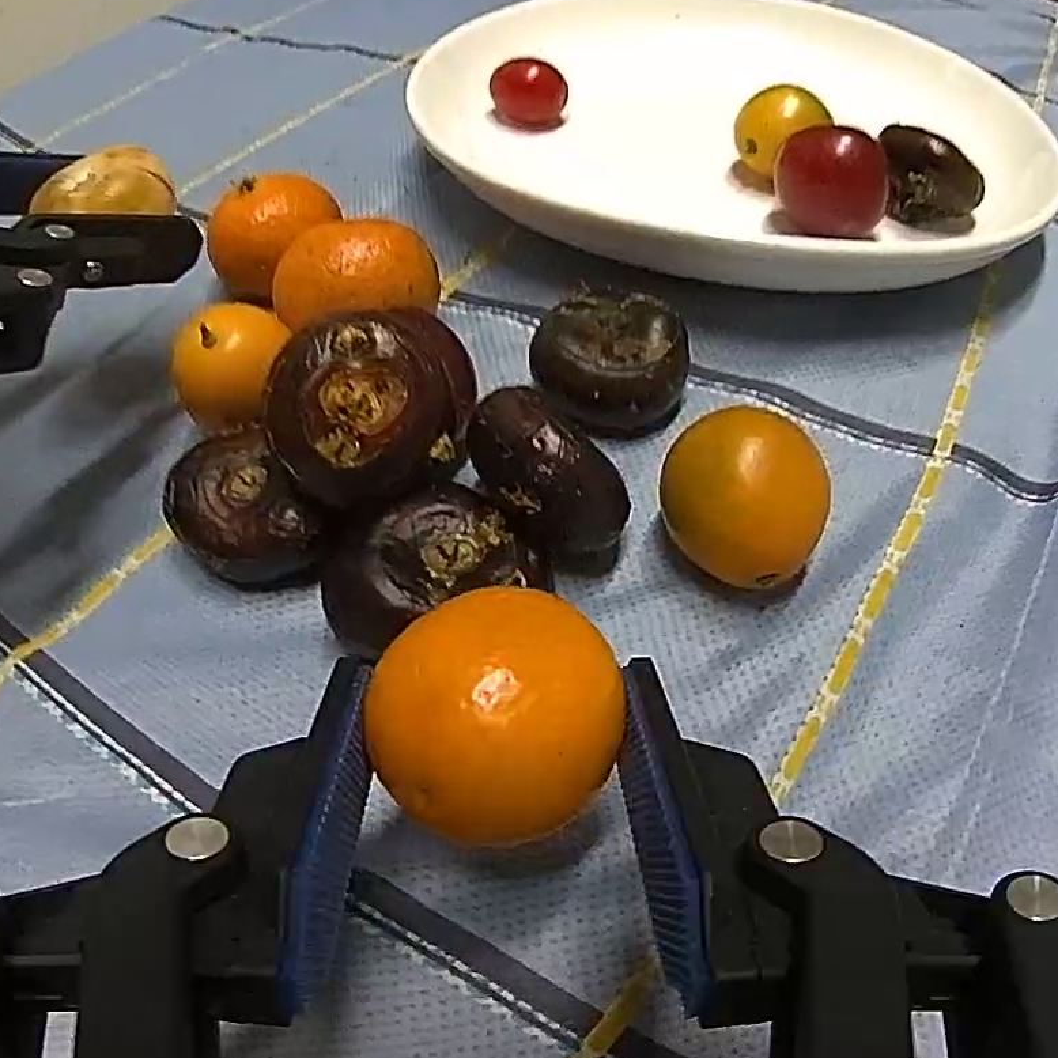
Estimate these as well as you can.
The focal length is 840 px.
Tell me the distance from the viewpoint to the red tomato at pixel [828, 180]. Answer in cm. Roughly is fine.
23 cm.
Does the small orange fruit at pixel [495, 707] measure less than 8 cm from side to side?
Yes.
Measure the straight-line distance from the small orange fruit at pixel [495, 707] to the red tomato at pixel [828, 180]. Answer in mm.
203 mm.
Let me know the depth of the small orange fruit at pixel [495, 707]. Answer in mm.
100 mm.
